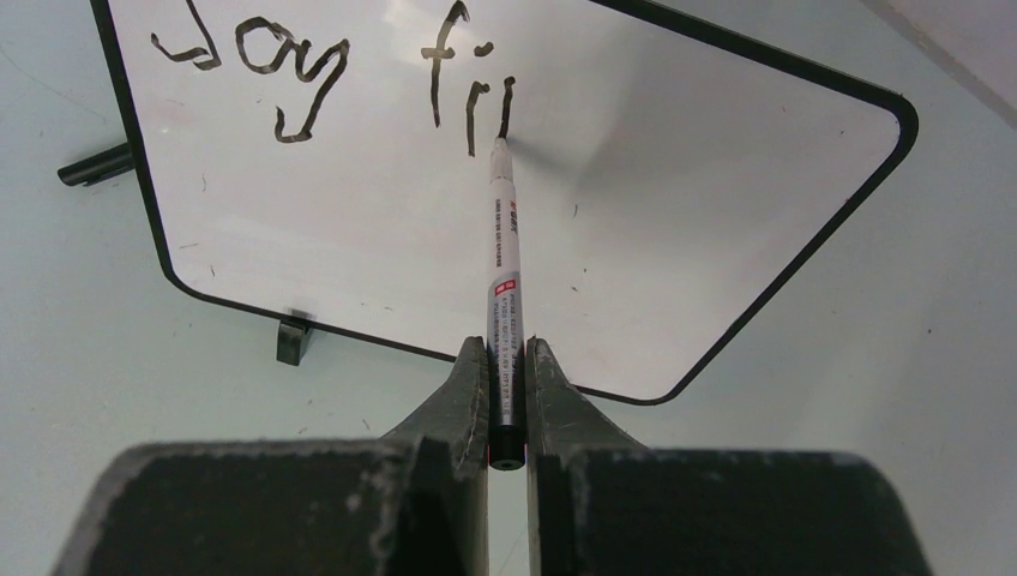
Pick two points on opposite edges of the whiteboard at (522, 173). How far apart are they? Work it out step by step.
Real size ≈ 30.0 cm
Edges: (113, 77), (818, 244)
Apparent size = sqrt((818 - 113)^2 + (244 - 77)^2) = 725 px
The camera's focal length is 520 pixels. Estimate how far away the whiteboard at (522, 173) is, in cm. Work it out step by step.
Distance = focal length * real size / apparent size = 520 * 30.0 / 725 = 21.5 cm
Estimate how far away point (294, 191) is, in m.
0.231
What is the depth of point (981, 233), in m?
0.395
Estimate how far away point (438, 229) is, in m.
0.238
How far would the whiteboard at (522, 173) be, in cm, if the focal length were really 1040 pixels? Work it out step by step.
Distance = focal length * real size / apparent size = 1040 * 30.0 / 725 = 43.0 cm
